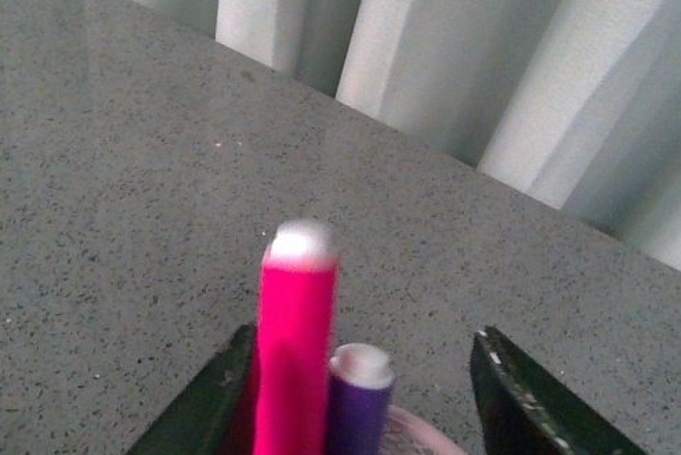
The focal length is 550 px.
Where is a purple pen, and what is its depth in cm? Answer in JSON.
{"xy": [359, 390], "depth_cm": 10.4}
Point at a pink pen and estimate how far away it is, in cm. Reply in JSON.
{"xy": [299, 271], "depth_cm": 9.4}
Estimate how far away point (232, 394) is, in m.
0.080
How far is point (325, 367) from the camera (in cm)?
9.9
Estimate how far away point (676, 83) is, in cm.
32.9
